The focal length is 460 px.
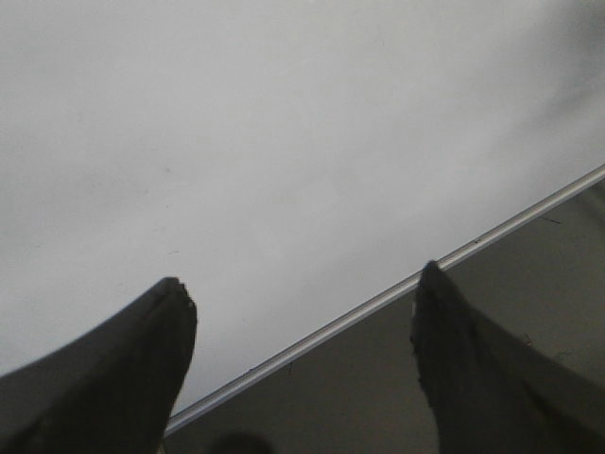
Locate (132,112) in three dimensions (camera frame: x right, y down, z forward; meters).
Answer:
(-0.116, -0.064, 0.316)

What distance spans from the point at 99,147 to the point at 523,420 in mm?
310

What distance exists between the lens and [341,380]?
1.11m

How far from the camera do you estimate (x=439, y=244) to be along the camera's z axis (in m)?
0.47

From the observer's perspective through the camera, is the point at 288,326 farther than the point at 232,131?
Yes

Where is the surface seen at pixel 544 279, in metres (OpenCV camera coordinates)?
(0.594, 0.181, 1.153)

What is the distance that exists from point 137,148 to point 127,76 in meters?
0.05

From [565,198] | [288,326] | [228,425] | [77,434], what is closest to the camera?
[77,434]

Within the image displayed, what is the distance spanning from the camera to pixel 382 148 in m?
0.40

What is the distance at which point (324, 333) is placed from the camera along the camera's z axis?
46.4 cm

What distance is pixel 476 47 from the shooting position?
1.284ft

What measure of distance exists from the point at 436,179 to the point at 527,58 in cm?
13.1

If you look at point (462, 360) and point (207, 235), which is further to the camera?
point (207, 235)

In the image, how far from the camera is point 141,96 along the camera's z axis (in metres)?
0.31

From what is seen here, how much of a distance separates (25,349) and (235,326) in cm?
16.5

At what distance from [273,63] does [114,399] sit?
292 mm

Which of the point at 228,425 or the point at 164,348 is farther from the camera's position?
the point at 228,425

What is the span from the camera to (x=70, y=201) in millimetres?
326

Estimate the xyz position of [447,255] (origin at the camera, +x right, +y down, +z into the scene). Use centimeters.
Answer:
(15.1, 5.2, 48.7)

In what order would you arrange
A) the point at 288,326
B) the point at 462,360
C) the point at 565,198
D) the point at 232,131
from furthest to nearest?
1. the point at 565,198
2. the point at 288,326
3. the point at 232,131
4. the point at 462,360

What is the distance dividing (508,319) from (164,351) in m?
1.17

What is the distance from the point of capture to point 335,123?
375mm

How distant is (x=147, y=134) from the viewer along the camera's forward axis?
326mm
